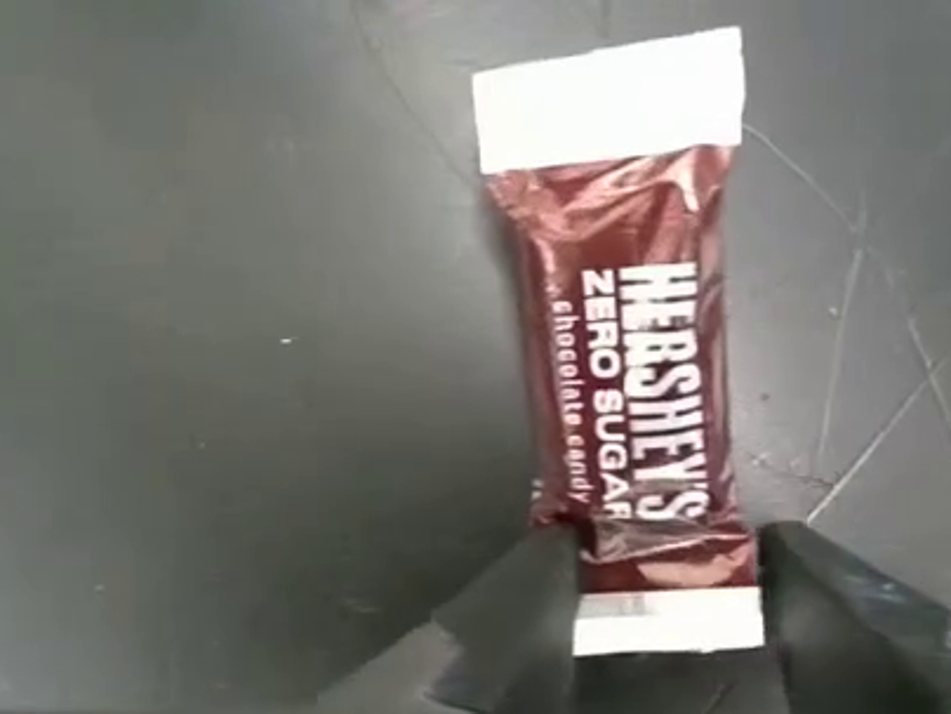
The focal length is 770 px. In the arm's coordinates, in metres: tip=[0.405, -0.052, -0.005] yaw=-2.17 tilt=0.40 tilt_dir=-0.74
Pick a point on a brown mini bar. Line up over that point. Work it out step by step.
Brown mini bar: at (629, 354)
Going straight down, the gripper lands at: (666, 557)
Offset right in the image ≈ -0.006 m
Offset up in the image ≈ 0.027 m
Image right, in the arm's axes = (cos(yaw), sin(yaw)) = (cos(-2.17), sin(-2.17)) = (-0.564, -0.826)
Image up, in the arm's axes = (-sin(yaw), cos(yaw)) = (0.826, -0.564)
Move = offset right × image right + offset up × image up = -0.006 × (-0.564, -0.826) + 0.027 × (0.826, -0.564) = (0.026, -0.010) m
Goal = tip + move = (0.405, -0.052) + (0.026, -0.010) = (0.431, -0.062) m
Length of the move = √(0.026² + (-0.010)²) = 0.028 m
Lined up to begin with (within 0.02 m)? 0.028 ≥ 0.02, so no
